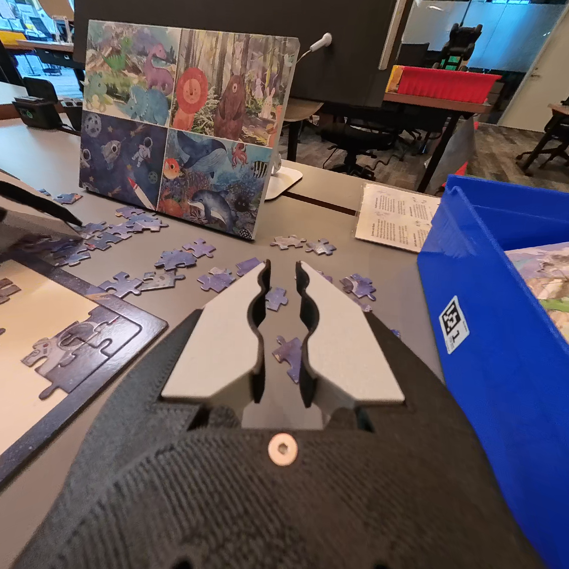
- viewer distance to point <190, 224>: 33 cm
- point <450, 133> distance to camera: 142 cm
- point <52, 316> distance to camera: 21 cm
